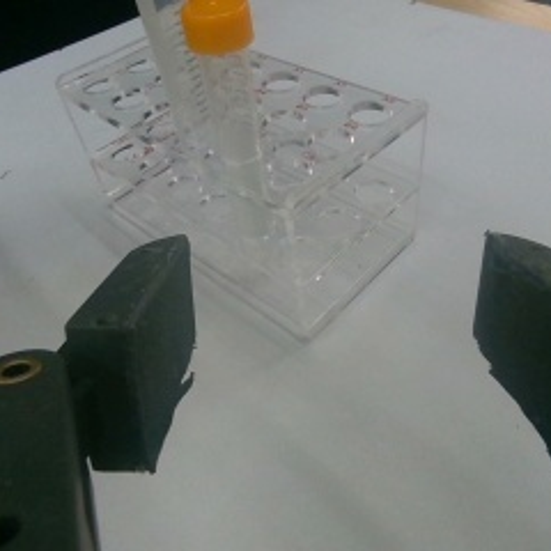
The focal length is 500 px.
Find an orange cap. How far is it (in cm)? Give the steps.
Pixel: (216, 24)
Edge pixels: (184, 27), (251, 27)
Size in pixels = 251 − 184 = 67 px
True size ≈ 1.9 cm
Distance = focal length × true size / size in pixels = 500 × 1.9 / 67 = 14.2 cm
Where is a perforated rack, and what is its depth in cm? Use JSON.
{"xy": [343, 134], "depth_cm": 18.8}
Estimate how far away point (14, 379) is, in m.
0.07
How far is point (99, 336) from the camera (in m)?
0.07
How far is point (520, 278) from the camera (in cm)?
8.7
